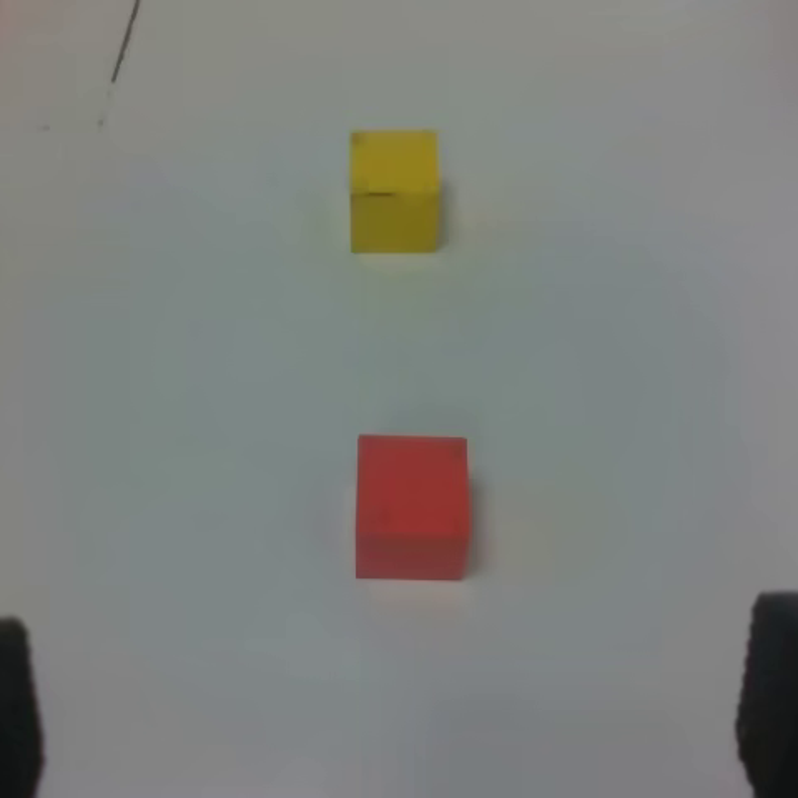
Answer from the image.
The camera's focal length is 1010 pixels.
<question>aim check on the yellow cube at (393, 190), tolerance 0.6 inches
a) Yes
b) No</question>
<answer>b) No</answer>
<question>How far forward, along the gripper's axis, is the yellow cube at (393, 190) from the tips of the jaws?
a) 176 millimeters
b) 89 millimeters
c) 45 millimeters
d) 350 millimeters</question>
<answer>d) 350 millimeters</answer>
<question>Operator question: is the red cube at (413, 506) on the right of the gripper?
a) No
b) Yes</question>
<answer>b) Yes</answer>
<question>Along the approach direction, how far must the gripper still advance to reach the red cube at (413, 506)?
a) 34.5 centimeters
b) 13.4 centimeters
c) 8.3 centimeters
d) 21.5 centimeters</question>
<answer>d) 21.5 centimeters</answer>
